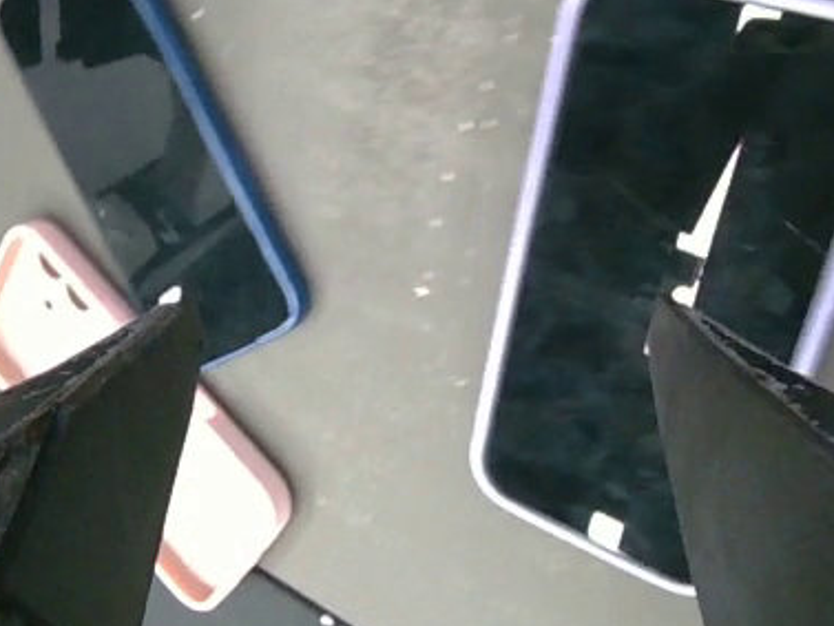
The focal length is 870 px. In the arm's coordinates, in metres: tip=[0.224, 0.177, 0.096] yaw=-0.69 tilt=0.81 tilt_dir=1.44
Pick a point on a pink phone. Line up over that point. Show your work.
Pink phone: at (45, 304)
Spot straight below the gripper: (575, 228)
Offset right in the picture ≈ -0.223 m
Offset up in the picture ≈ -0.064 m
Picture right, in the arm's axes = (cos(yaw), sin(yaw)) = (cos(-0.69), sin(-0.69)) = (0.771, -0.637)
Picture up, in the arm's axes = (-sin(yaw), cos(yaw)) = (0.637, 0.771)
Move = offset right × picture right + offset up × picture up = -0.223 × (0.771, -0.637) + (-0.064) × (0.637, 0.771) = (-0.213, 0.093) m
Target = tip + move = (0.224, 0.177) + (-0.213, 0.093) = (0.011, 0.270) m
Length of the move = √((-0.213)² + 0.093²) = 0.232 m
Lined up before the move (within 0.02 m)? 0.232 ≥ 0.02, so no
